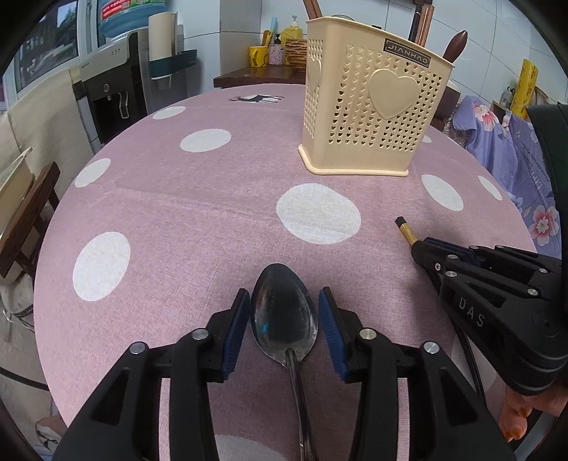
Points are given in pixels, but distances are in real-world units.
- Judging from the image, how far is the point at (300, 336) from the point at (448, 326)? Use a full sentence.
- A string stretched from the point at (300, 336) to the point at (448, 326) would measure 11.5 centimetres.
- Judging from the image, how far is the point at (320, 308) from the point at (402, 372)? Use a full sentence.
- A string stretched from the point at (320, 308) to the point at (402, 372) would measure 5.8 centimetres.
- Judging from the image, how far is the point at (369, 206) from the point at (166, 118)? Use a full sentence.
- A string stretched from the point at (369, 206) to the point at (166, 118) would measure 37.9 centimetres.
